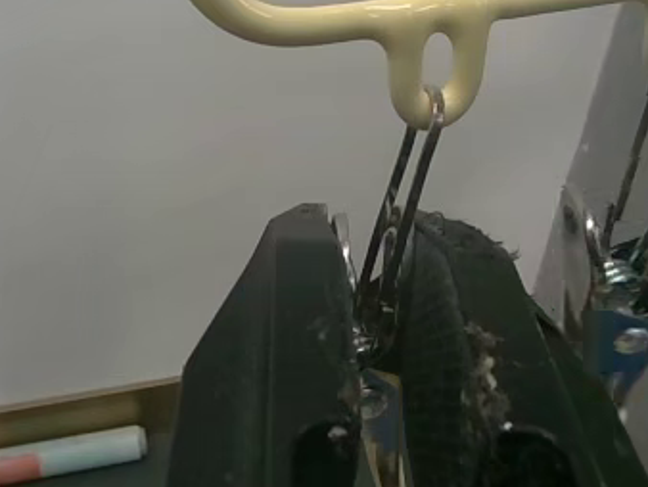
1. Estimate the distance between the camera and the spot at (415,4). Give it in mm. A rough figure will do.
81
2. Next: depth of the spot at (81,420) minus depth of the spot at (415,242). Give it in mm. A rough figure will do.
928
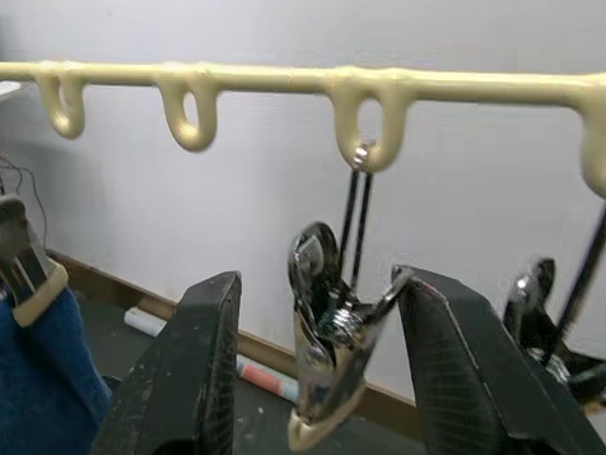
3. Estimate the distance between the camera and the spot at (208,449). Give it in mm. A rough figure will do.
62
